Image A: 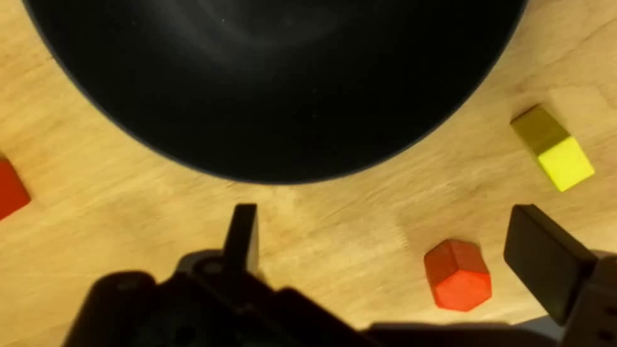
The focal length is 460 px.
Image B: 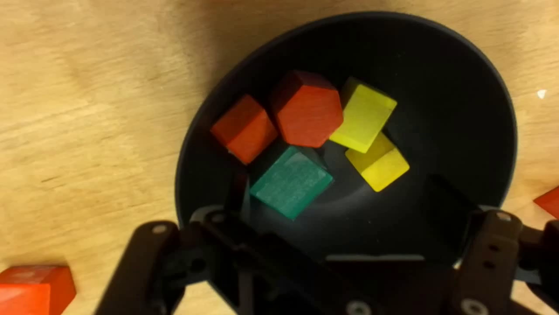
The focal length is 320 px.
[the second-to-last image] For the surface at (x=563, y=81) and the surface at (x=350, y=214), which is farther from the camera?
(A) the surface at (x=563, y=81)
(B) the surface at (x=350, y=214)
(B) the surface at (x=350, y=214)

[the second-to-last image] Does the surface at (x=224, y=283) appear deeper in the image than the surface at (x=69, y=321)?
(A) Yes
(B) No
(B) No

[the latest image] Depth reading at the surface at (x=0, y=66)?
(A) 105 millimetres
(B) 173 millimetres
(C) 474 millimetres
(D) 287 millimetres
(B) 173 millimetres

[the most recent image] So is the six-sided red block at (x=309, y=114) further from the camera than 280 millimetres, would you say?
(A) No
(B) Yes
(A) No

